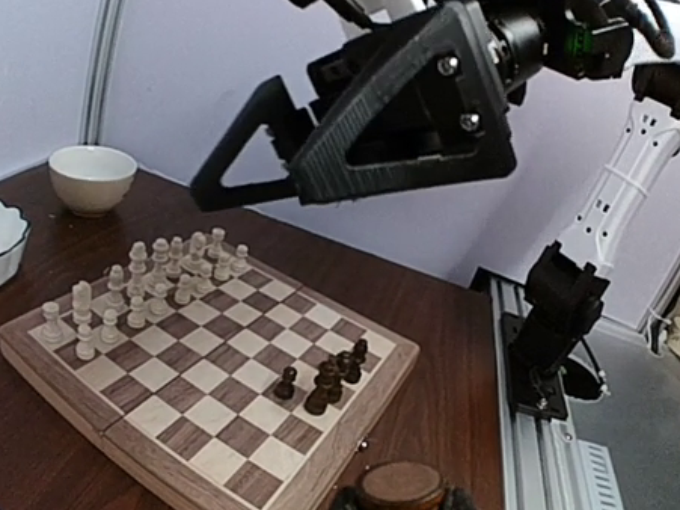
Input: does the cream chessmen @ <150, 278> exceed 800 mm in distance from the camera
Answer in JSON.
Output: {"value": false}
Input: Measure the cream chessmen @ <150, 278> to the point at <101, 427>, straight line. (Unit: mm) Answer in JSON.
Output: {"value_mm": 181}
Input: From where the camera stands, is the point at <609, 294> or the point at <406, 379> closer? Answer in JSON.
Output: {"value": "point at <406, 379>"}
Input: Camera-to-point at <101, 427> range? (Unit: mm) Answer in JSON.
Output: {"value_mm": 315}
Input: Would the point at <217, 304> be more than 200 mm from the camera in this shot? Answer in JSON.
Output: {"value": true}
